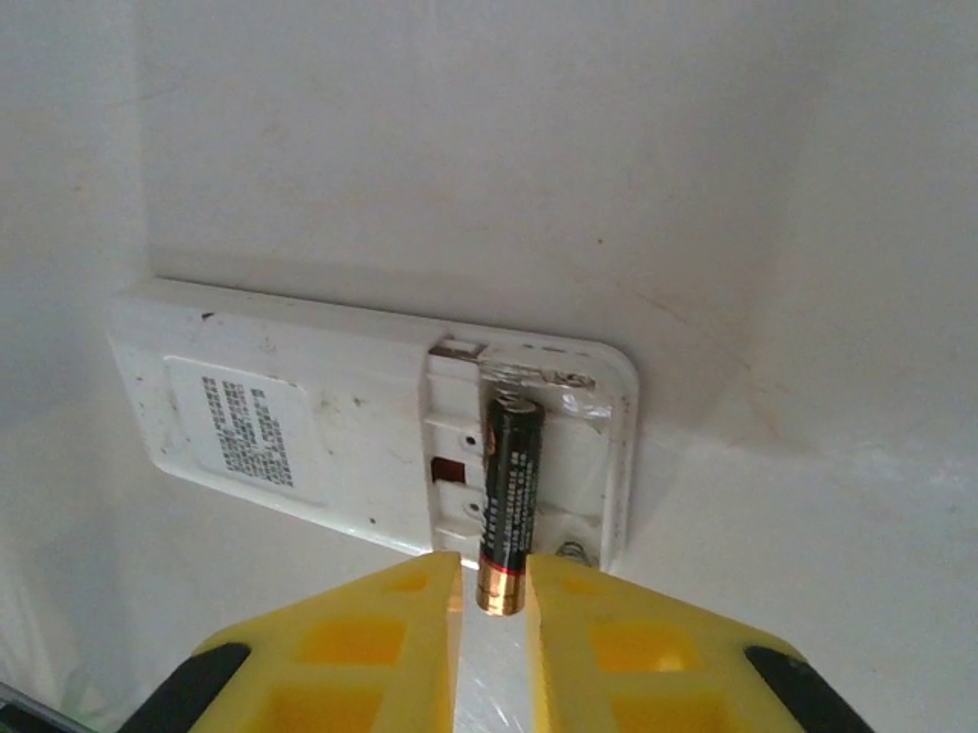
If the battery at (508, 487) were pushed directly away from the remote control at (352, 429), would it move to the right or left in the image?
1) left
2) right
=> 2) right
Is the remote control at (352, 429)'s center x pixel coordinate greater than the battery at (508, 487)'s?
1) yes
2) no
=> 2) no
